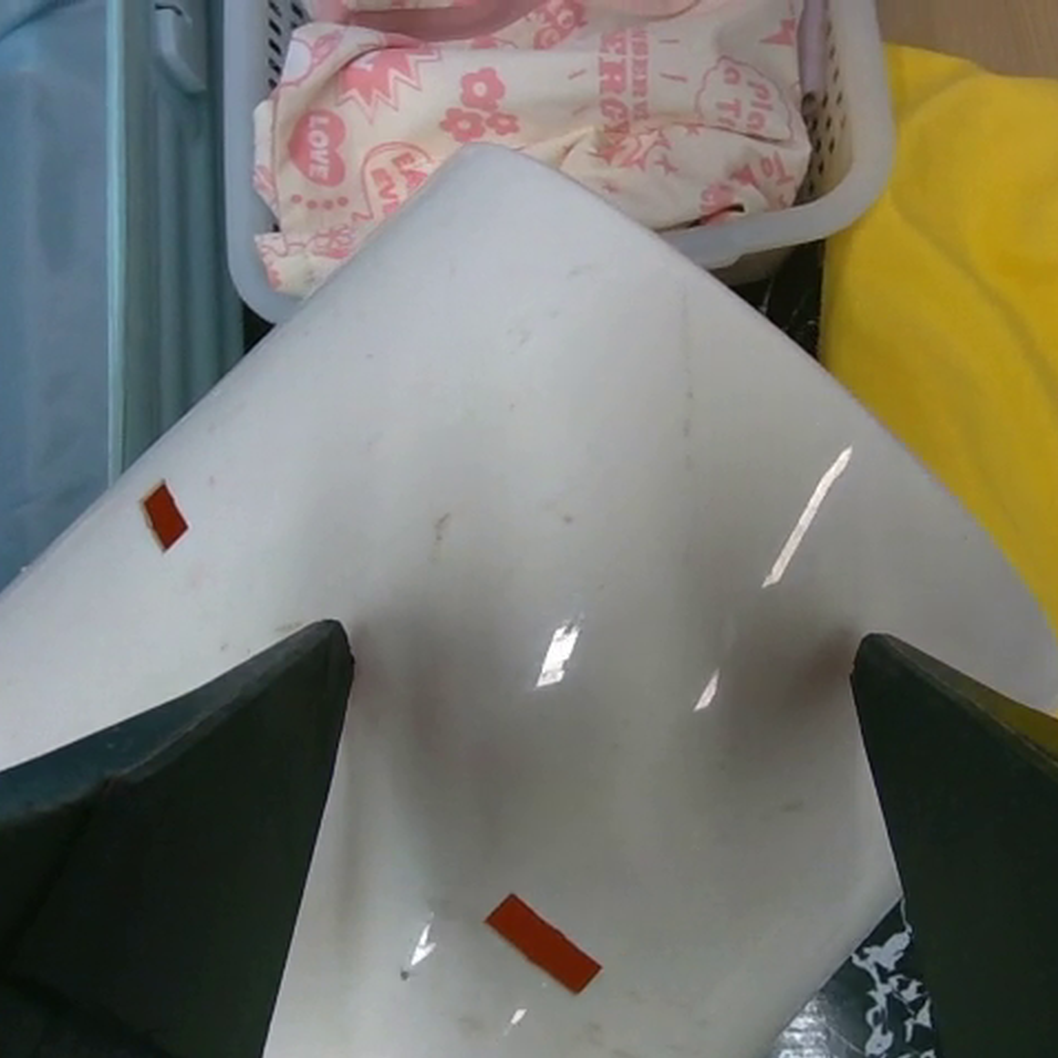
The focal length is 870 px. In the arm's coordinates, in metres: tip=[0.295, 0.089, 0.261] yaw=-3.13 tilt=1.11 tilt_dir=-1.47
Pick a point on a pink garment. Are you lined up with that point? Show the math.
Pink garment: pixel (671, 116)
Spot straight below the gripper: (602, 653)
Gap right in the picture ~ 0.000 m
Gap up in the picture ~ 0.212 m
Picture right, in the arm's axes = (cos(yaw), sin(yaw)) = (cos(-3.13), sin(-3.13)) = (-1.000, -0.012)
Picture up, in the arm's axes = (-sin(yaw), cos(yaw)) = (0.012, -1.000)
Move = gap right * picture right + gap up * picture up = 0.000 * (-1.000, -0.012) + 0.212 * (0.012, -1.000) = (0.003, -0.212) m
Target = tip + move = (0.295, 0.089) + (0.003, -0.212) = (0.298, -0.123) m
Length of the move = sqrt(0.003**2 + (-0.212)**2) = 0.212 m
Lined up (within 0.02 m)? 0.212 >= 0.02, so no
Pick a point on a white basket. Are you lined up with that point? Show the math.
White basket: pixel (853, 127)
Spot straight below the gripper: (602, 653)
Gap right in the picture ~ 0.066 m
Gap up in the picture ~ 0.204 m
Picture right, in the arm's axes = (cos(yaw), sin(yaw)) = (cos(-3.13), sin(-3.13)) = (-1.000, -0.012)
Picture up, in the arm's axes = (-sin(yaw), cos(yaw)) = (0.012, -1.000)
Move = gap right * picture right + gap up * picture up = 0.066 * (-1.000, -0.012) + 0.204 * (0.012, -1.000) = (-0.064, -0.205) m
Target = tip + move = (0.295, 0.089) + (-0.064, -0.205) = (0.231, -0.116) m
Length of the move = sqrt((-0.064)**2 + (-0.205)**2) = 0.215 m
Lined up (within 0.02 m)? 0.215 >= 0.02, so no
